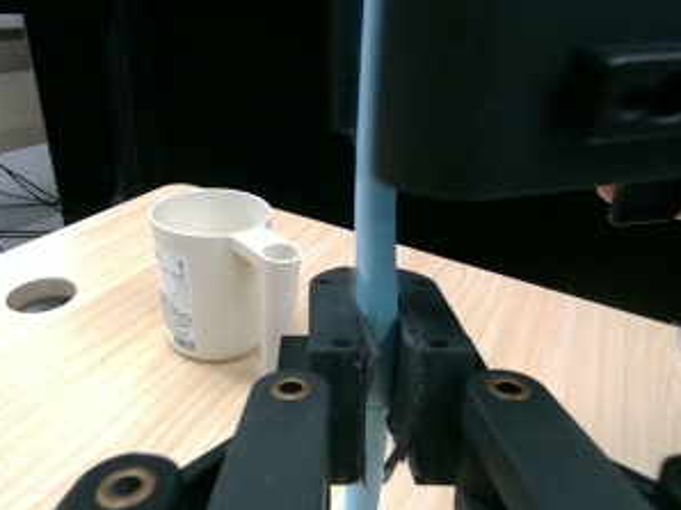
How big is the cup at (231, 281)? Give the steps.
Physical size ≈ 11.3 cm
Opposite edges: (218, 188), (242, 354)
Size in pixels = √((242 − 218)² + (354 − 188)²) = 168 px
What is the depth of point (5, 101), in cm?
139.7
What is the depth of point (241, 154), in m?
1.088
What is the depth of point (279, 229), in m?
0.514
